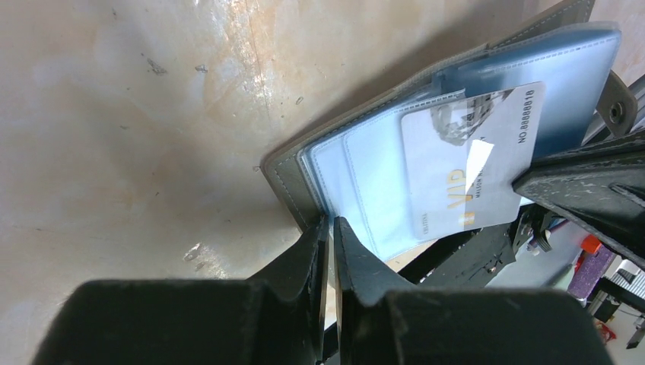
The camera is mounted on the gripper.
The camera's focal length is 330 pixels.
How distant is the white VIP card from the gripper fingertips (millimeters)? Roughly is fine.
=> Around 71 mm.
